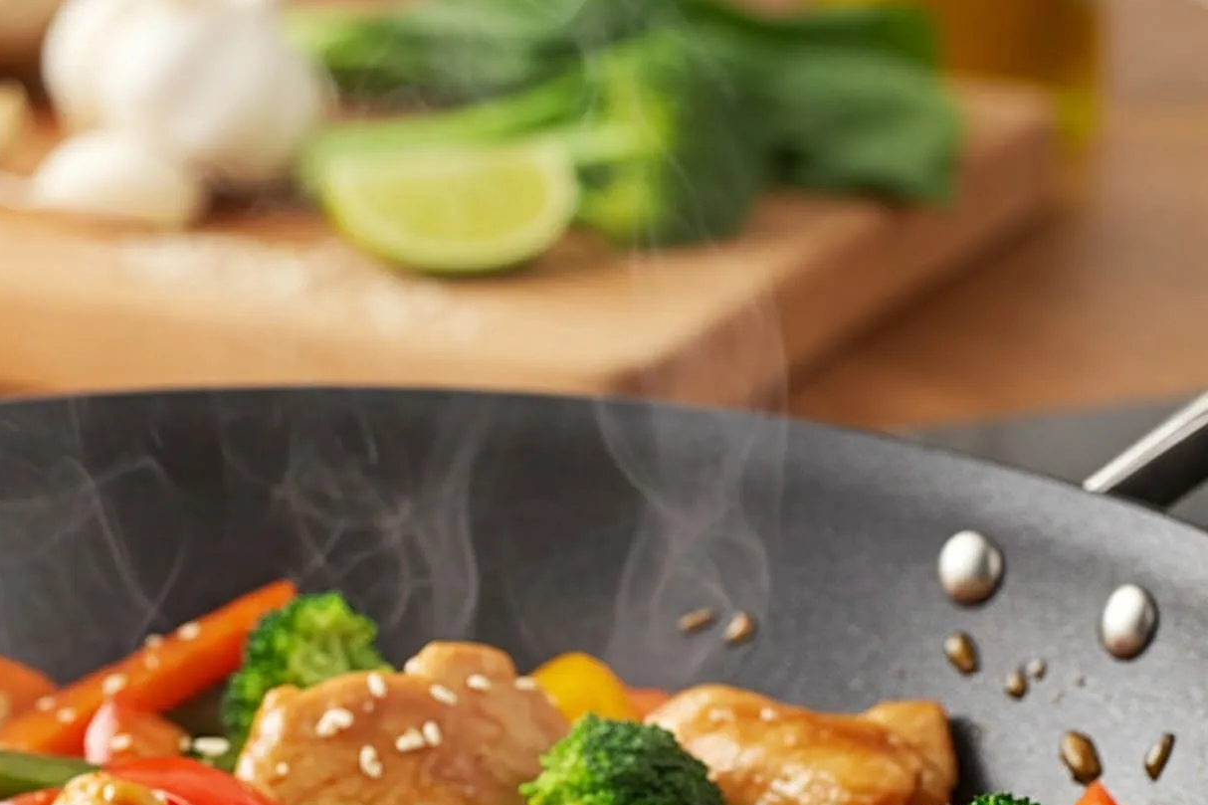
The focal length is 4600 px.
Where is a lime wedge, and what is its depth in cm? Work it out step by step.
Pixel: (453, 204)
Endpoints: (318, 198), (577, 204)
Span in pixels = sqrt((577 - 318)^2 + (204 - 198)^2) = 259 px
Physical span ≈ 5.5 cm
Depth = focal length * physical span / span in pixels = 4600 * 5.5 / 259 = 97.7 cm
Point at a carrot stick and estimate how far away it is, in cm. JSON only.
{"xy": [147, 675], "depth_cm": 74.4}
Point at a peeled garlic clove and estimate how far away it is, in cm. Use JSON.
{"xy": [110, 182], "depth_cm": 99.1}
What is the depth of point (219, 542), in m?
0.771
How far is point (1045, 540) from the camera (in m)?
0.719
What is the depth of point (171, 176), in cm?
99.6
